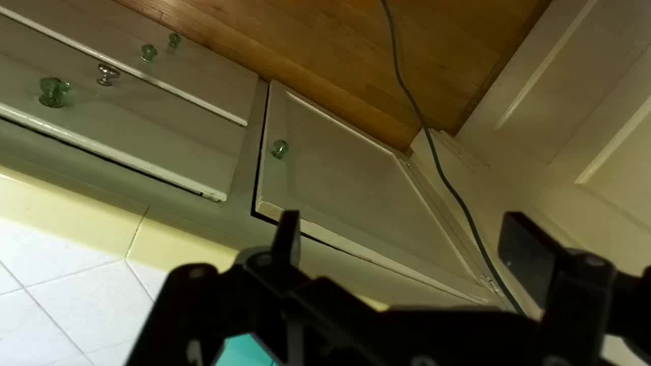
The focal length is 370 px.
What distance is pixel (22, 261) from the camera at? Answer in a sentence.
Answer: The range from the camera to pixel (22, 261) is 37.3 centimeters.
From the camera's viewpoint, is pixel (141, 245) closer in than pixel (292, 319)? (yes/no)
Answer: No
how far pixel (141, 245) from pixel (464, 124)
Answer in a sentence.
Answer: The Euclidean distance from pixel (141, 245) to pixel (464, 124) measures 127.3 centimeters.
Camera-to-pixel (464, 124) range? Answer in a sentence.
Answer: The photo places pixel (464, 124) at a depth of 139.9 centimeters.
